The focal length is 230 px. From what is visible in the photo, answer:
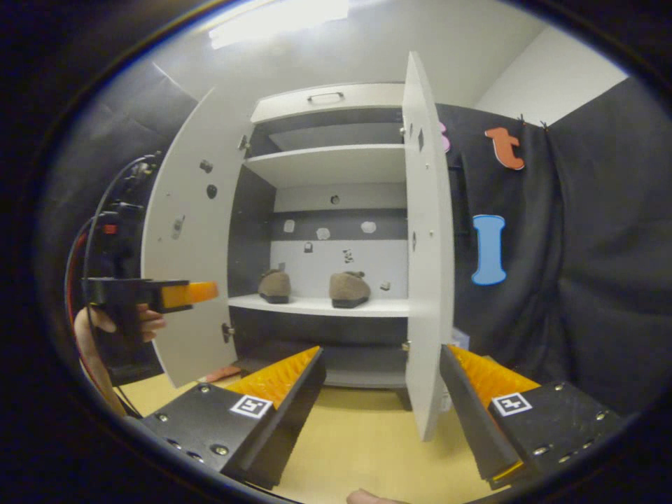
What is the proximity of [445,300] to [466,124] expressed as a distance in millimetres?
1101

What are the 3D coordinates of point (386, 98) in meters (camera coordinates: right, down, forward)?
(0.123, -0.540, 0.528)

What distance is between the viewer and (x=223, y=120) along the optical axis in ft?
1.463

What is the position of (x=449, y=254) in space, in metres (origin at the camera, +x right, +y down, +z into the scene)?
(0.113, 0.002, 0.206)

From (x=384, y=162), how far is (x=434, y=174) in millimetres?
439

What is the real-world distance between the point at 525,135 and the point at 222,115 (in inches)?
53.12

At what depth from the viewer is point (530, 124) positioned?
0.707 metres

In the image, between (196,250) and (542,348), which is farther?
(542,348)

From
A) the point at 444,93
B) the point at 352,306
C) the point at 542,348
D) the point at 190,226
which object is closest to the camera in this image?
the point at 190,226

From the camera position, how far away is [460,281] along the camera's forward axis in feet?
2.542

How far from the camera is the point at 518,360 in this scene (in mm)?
690

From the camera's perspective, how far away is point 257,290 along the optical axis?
72.6 cm

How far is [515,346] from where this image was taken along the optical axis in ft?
2.281

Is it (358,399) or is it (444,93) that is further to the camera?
(444,93)

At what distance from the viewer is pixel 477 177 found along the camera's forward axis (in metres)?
0.770

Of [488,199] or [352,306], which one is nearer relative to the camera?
[352,306]

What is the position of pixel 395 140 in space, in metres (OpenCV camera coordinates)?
(0.195, -0.468, 0.710)

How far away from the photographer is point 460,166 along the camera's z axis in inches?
31.06

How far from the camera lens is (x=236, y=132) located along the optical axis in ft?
1.716

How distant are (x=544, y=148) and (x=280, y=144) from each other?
1.308 m

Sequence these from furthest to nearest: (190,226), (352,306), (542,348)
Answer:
(542,348) → (352,306) → (190,226)

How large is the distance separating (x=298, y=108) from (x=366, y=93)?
0.725 feet

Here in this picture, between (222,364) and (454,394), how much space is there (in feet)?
1.885
